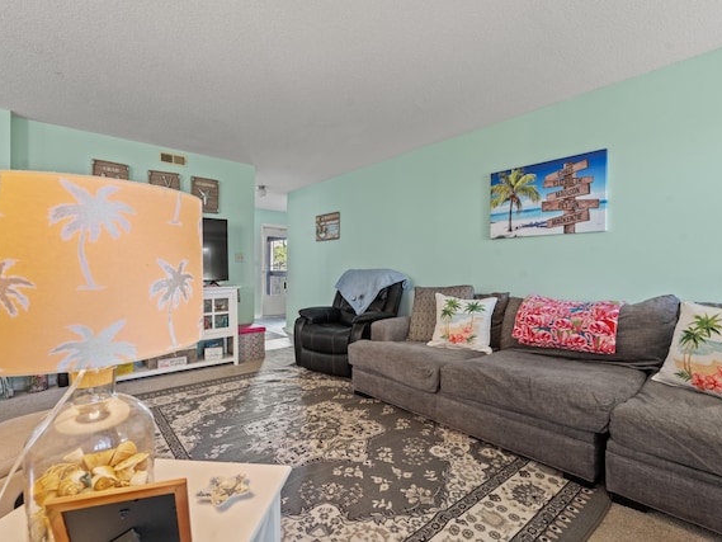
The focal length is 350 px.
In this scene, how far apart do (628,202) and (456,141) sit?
1.55 metres

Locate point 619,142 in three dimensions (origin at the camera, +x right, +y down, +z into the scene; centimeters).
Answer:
(178, -88, 239)

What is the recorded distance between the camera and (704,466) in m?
1.28

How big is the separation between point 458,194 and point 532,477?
238cm

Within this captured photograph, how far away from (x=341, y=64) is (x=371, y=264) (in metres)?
2.43

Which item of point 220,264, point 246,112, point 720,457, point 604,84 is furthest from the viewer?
point 220,264

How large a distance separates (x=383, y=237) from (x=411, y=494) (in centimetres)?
290

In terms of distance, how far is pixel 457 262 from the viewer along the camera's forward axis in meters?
3.34

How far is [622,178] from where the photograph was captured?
7.81 ft

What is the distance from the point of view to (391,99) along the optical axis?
8.69ft

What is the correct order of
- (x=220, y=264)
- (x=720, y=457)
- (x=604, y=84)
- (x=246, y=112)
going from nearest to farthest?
(x=720, y=457), (x=604, y=84), (x=246, y=112), (x=220, y=264)

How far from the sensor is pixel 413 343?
2767 mm

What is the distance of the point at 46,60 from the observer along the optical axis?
85.6 inches

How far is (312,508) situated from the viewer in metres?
1.48

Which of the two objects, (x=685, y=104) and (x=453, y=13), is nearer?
(x=453, y=13)

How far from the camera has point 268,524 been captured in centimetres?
83

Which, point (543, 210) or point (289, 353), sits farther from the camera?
point (289, 353)

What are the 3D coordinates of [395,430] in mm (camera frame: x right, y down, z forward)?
(213, 997, 2168)

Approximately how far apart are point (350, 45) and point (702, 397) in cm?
248

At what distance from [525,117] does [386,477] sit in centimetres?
283

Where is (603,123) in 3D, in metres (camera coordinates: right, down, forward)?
(1.72, -1.04, 2.46)

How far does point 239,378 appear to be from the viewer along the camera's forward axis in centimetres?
324

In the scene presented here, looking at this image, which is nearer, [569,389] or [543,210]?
[569,389]
